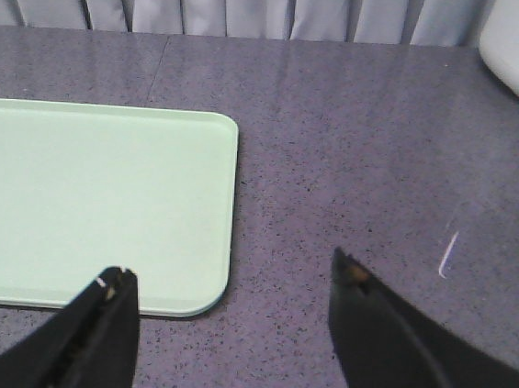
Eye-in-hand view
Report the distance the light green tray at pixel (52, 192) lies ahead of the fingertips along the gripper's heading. Roughly 289 mm ahead of the tips.
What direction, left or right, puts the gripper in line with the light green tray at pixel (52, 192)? Should be left.
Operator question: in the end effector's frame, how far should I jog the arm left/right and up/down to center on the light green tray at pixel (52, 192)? It's 162 mm to the left and 95 mm down in the gripper's frame.
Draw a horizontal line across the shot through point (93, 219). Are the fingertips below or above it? In the shot, the fingertips are below point (93, 219).
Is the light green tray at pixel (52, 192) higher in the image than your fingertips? Yes.
